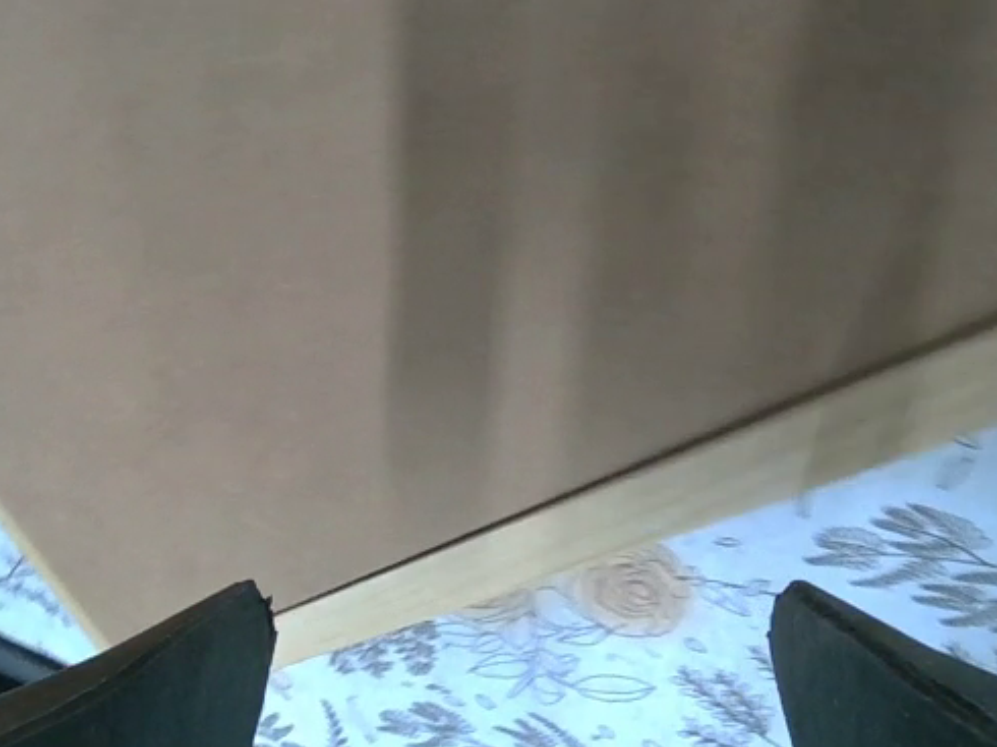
the brown board at pixel (302, 271) left or right of hand: left
the brown board at pixel (302, 271) forward distance from tips along the tool axis (cm): 7.3
